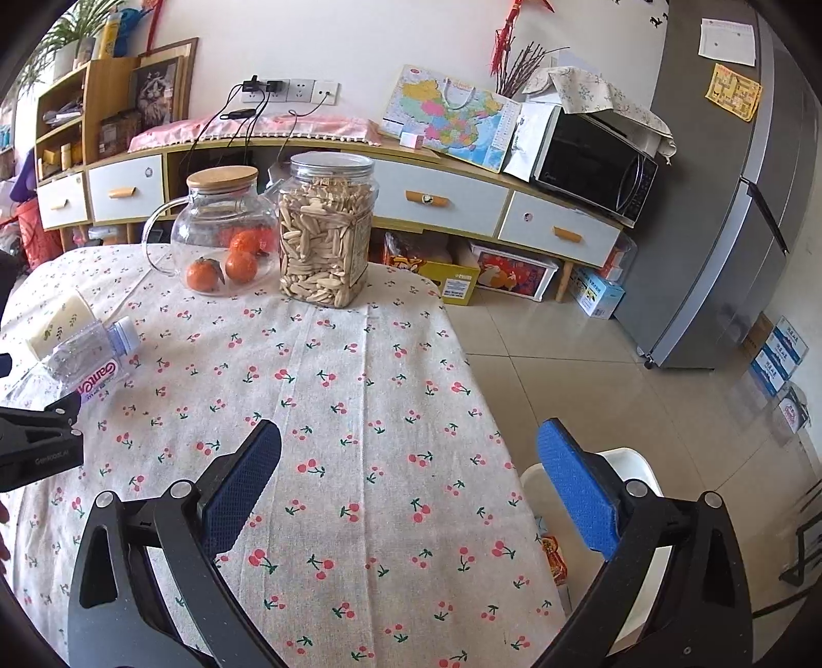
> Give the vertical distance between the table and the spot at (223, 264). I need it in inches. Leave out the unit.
1.2
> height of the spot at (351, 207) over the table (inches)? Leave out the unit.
4.3
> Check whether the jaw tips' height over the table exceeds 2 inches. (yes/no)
yes
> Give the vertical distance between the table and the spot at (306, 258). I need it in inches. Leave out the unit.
2.0
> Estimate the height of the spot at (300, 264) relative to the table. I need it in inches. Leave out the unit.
1.7
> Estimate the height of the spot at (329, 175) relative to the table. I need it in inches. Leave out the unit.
5.4
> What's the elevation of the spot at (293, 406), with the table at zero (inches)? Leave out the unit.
0.0
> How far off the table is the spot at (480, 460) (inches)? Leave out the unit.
0.0
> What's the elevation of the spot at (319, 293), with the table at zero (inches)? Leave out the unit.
0.6
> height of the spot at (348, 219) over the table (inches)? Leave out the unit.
3.9
